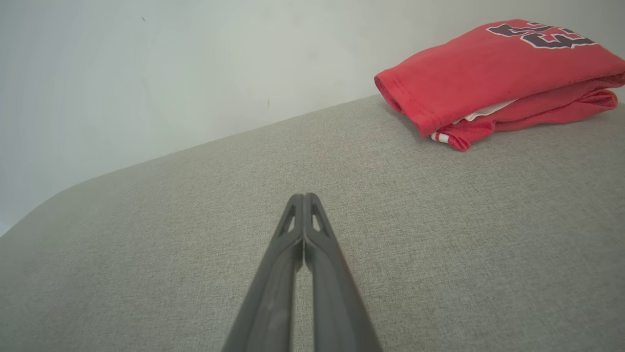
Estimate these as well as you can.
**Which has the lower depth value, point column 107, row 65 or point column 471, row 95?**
point column 471, row 95

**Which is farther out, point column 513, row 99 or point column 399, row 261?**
point column 513, row 99

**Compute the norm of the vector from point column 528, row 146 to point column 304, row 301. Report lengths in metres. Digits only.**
0.244

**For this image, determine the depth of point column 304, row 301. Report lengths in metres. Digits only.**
0.167

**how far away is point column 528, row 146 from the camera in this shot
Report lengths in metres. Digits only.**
0.218

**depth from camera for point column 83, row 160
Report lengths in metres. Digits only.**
0.674

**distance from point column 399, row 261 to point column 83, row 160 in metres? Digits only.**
0.893

